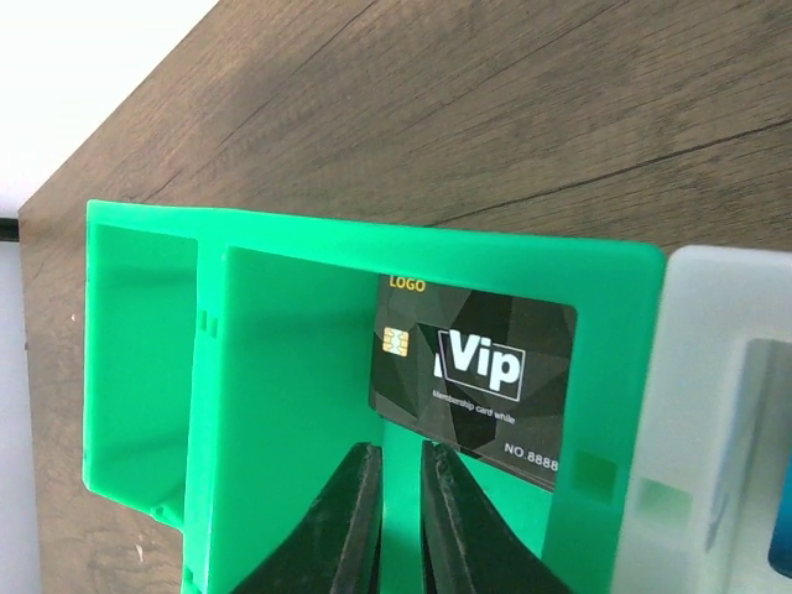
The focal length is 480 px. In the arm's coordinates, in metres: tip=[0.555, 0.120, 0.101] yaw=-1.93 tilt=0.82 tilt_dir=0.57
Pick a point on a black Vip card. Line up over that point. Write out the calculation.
Black Vip card: pixel (472, 364)
Where the gripper would land: (526, 421)
Gap right in the picture: about -0.017 m
Gap up in the picture: about 0.015 m
Picture right, in the arm's axes = (cos(yaw), sin(yaw)) = (cos(-1.93), sin(-1.93)) = (-0.352, -0.936)
Picture up, in the arm's axes = (-sin(yaw), cos(yaw)) = (0.936, -0.352)
Move = gap right * picture right + gap up * picture up = -0.017 * (-0.352, -0.936) + 0.015 * (0.936, -0.352) = (0.020, 0.011) m
Goal = tip + move = (0.555, 0.120) + (0.020, 0.011) = (0.575, 0.131) m
Length of the move = sqrt(0.020^2 + 0.011^2) = 0.023 m
Lined up before the move (within 0.02 m)? 0.023 >= 0.02, so no
